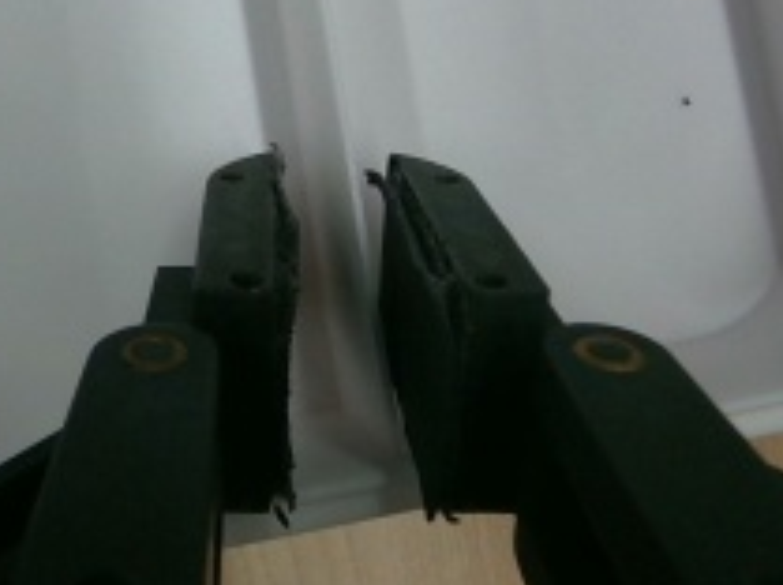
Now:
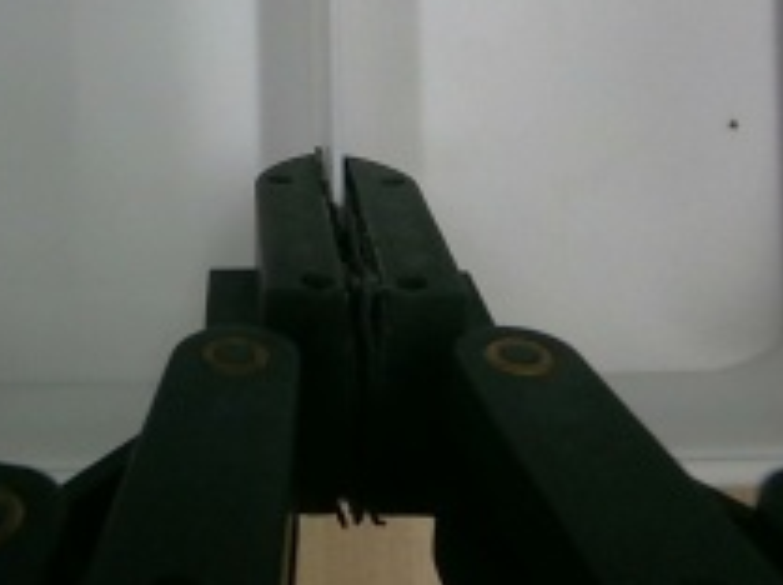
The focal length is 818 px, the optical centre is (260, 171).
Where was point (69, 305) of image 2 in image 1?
out of view
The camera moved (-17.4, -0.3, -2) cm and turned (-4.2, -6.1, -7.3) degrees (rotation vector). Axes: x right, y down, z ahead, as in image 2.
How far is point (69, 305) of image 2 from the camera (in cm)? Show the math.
In image 1: out of view, so can't triangulate
Estimated depth ≈ 18.6 cm
